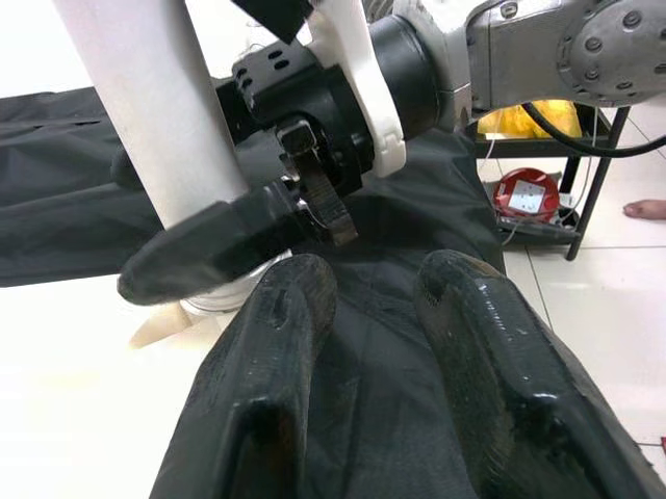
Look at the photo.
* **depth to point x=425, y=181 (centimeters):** 27.7
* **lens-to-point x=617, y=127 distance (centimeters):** 82.2
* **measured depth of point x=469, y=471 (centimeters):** 7.2
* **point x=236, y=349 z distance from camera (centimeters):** 6.3
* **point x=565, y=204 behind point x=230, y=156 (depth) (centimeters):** 86.3
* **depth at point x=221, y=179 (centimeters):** 16.1
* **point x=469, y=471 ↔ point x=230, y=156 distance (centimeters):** 13.4
